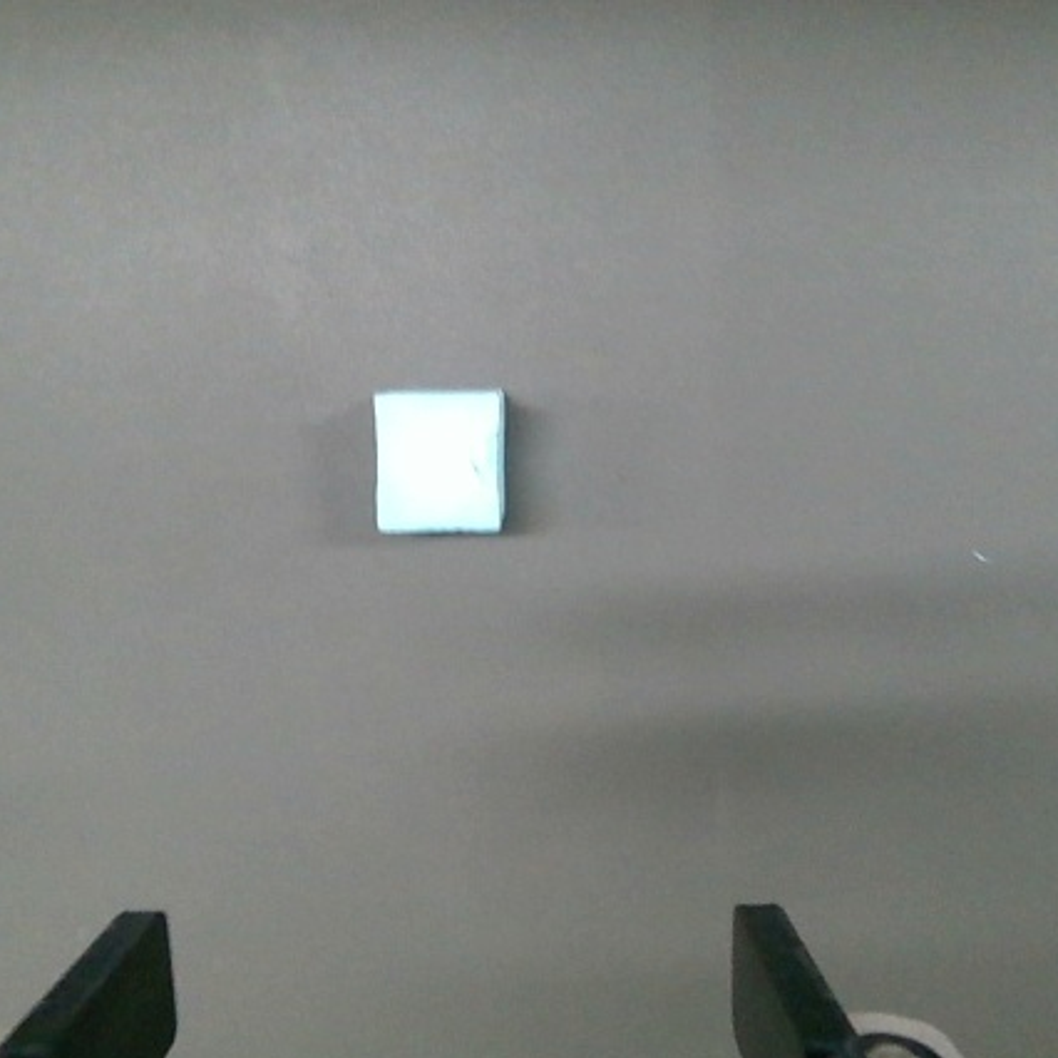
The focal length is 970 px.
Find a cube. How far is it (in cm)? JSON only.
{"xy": [440, 435], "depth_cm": 46.8}
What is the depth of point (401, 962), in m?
0.56
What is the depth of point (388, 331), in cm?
48.5
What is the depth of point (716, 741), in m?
0.53
